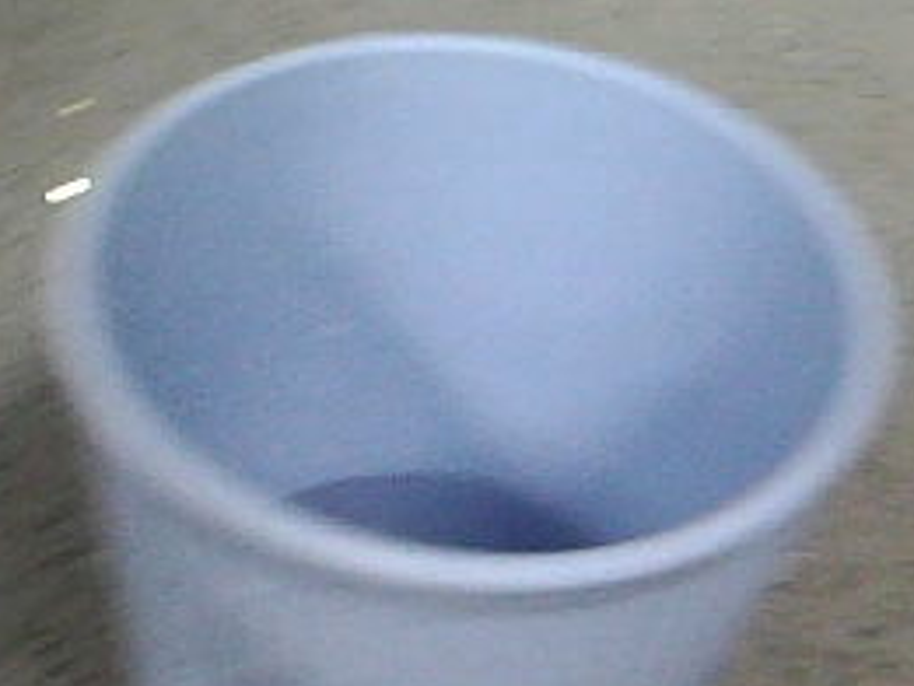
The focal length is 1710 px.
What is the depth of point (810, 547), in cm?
29.9
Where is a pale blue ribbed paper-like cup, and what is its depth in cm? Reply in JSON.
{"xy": [474, 351], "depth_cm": 22.4}
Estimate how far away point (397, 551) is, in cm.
14.5
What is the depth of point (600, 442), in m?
0.221
